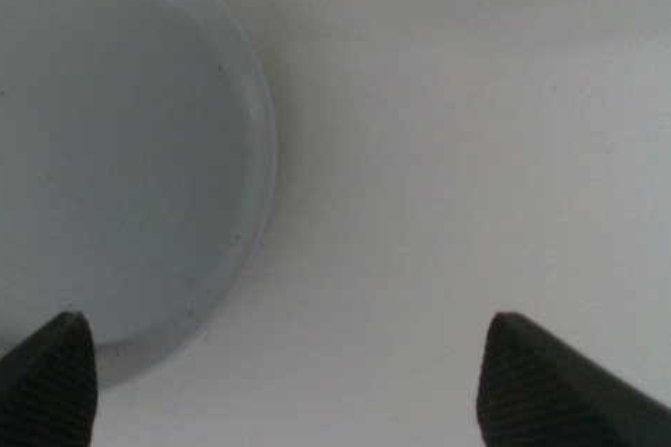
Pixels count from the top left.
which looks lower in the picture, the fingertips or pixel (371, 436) Pixel (371, 436)
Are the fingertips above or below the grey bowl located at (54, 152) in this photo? Below
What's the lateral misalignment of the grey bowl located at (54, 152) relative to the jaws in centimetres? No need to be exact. Left 9 centimeters
